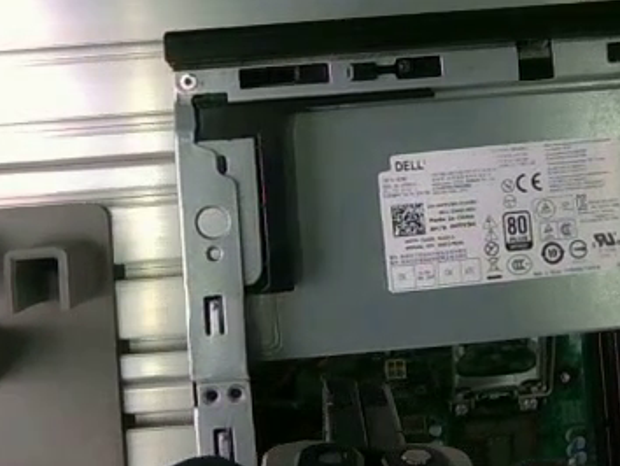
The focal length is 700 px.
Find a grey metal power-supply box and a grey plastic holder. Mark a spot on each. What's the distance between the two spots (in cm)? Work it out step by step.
Grey metal power-supply box: pixel (450, 218), depth: about 21.7 cm
Grey plastic holder: pixel (11, 375), depth: about 36.2 cm
Difference in the image plane: about 22.4 cm
Depth difference = 36.2 - 21.7 = 14.5 cm
Straight-line distance = sqrt(difference in the image plane^2 + depth difference^2) = sqrt(22.4^2 + 14.5^2) = 26.7 cm
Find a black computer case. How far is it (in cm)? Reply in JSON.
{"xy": [519, 34], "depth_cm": 20.9}
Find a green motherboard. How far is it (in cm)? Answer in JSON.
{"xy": [519, 379], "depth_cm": 34.9}
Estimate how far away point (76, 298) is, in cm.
33.7
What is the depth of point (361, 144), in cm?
21.7
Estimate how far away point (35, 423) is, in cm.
36.2
